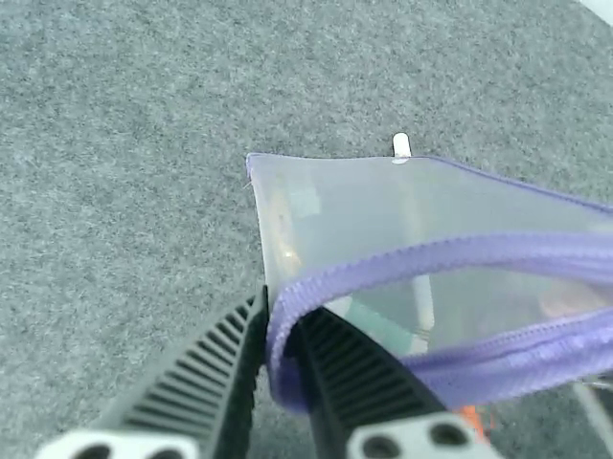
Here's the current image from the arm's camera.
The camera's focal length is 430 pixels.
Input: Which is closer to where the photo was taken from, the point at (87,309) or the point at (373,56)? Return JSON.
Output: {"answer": "point at (87,309)"}
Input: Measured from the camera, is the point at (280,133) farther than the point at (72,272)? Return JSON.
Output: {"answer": true}
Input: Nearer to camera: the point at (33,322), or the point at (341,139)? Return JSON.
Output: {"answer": "point at (33,322)"}
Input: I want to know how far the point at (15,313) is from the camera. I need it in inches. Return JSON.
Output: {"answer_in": 9.9}
